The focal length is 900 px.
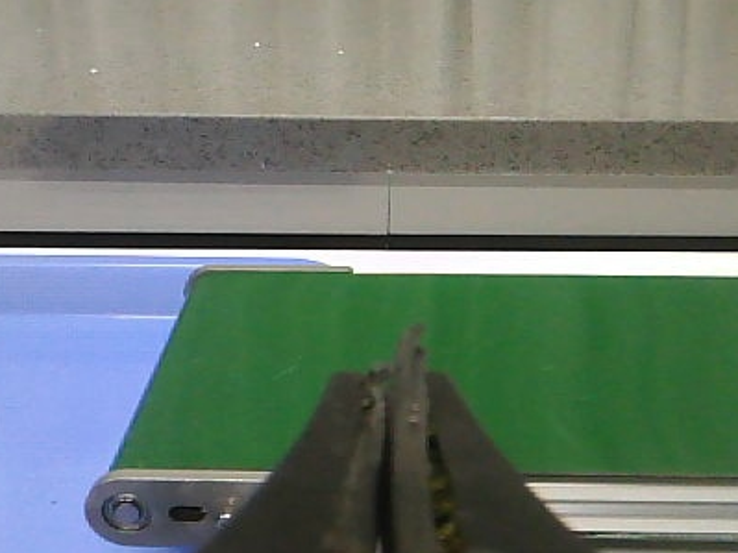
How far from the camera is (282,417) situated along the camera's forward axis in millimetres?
339

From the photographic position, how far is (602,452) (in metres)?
0.318

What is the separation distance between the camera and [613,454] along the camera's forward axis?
0.316 meters

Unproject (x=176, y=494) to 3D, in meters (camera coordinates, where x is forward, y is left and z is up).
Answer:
(0.307, 0.063, -0.072)

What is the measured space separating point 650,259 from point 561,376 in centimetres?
27.2

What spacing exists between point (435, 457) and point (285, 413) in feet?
0.832

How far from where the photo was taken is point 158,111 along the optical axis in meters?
0.588

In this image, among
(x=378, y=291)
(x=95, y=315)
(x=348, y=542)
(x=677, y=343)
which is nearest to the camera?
(x=348, y=542)

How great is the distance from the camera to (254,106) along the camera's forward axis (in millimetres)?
599

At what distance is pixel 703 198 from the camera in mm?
612

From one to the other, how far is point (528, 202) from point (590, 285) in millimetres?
194

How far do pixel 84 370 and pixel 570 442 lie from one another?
0.274 meters

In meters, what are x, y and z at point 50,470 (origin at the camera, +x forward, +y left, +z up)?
(0.411, 0.140, -0.085)

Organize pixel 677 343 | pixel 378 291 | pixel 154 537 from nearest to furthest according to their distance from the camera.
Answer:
pixel 154 537, pixel 677 343, pixel 378 291

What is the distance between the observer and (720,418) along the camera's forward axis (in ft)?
1.099

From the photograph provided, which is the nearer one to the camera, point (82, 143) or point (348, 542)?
point (348, 542)

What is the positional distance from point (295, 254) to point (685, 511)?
1.207 ft

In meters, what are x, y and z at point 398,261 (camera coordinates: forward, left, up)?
(0.607, -0.020, 0.010)

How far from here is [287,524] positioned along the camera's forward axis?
0.265 ft

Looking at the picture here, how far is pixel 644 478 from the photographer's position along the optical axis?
12.02 inches

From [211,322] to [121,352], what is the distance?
0.394ft

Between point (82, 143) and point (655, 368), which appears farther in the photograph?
point (82, 143)

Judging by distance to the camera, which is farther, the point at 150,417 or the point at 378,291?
the point at 378,291
